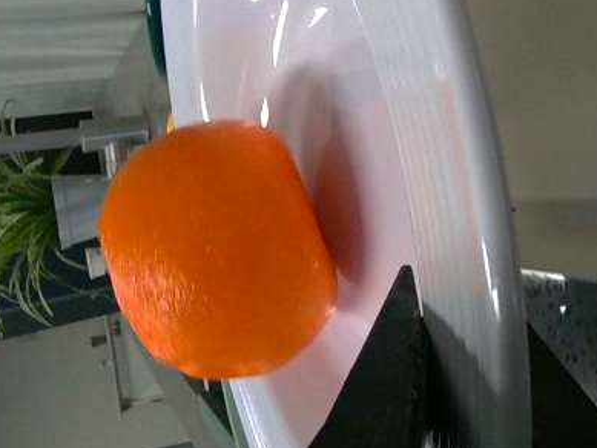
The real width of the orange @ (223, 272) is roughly 2.1 inches.
